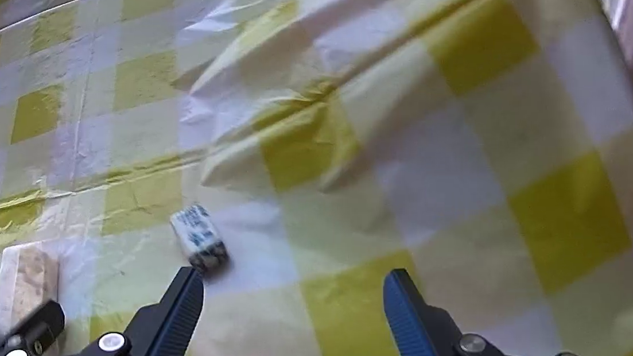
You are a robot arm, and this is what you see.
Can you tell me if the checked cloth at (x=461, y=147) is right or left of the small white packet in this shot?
right
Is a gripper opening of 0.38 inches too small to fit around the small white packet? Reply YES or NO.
YES
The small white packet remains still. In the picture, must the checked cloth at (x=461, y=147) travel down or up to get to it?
down
